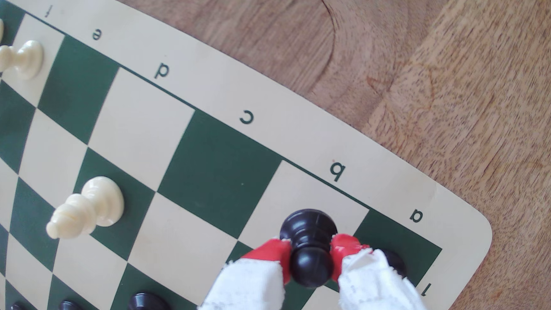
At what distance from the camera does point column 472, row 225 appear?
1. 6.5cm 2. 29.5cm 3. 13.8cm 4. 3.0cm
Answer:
3. 13.8cm
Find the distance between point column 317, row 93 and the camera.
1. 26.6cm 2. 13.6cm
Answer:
2. 13.6cm
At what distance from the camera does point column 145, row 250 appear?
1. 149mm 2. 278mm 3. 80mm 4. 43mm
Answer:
1. 149mm
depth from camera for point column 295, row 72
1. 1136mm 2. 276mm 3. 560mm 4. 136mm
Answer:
4. 136mm
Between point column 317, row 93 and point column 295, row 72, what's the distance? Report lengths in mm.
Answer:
11mm
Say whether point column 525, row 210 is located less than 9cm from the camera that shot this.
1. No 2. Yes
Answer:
1. No
